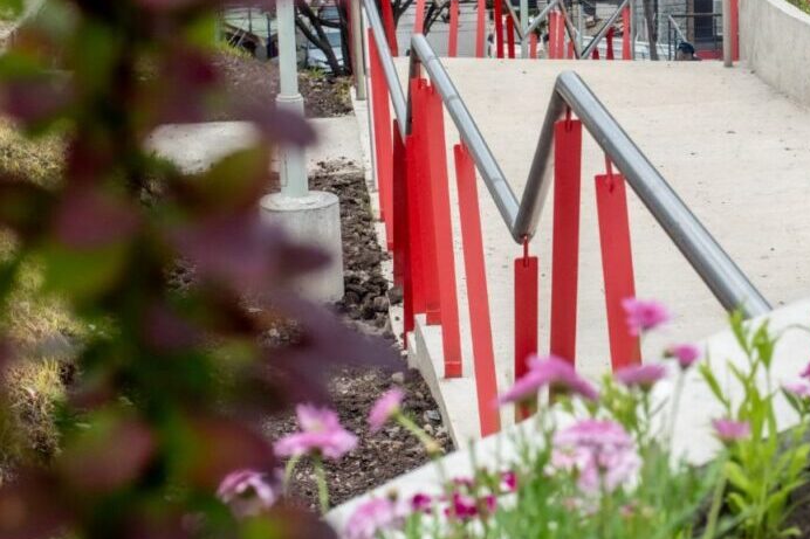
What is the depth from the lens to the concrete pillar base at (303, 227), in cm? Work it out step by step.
Edge pixels: (310, 190), (310, 299)
True span parallel to the image plane ~ 37.1 cm
Span in the image = 299 - 190 = 109 px
Focal length ~ 1770 px
Depth = focal length * true span / span in the image = 1770 * 37.1 / 109 = 602.4 cm
